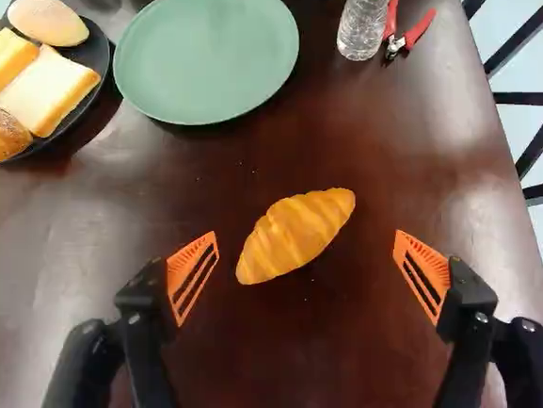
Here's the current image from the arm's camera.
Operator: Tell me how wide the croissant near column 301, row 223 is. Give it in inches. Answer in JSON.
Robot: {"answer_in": 2.5}
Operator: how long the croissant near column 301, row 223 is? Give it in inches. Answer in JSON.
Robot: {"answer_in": 4.9}
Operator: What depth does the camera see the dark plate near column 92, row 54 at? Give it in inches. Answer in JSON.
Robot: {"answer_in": 12.3}
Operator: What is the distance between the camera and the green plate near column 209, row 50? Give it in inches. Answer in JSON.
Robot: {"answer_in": 12.3}
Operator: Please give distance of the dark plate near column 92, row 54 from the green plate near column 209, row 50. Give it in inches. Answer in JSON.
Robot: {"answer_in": 6.8}
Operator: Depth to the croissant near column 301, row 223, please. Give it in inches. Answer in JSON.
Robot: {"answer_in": 8.2}
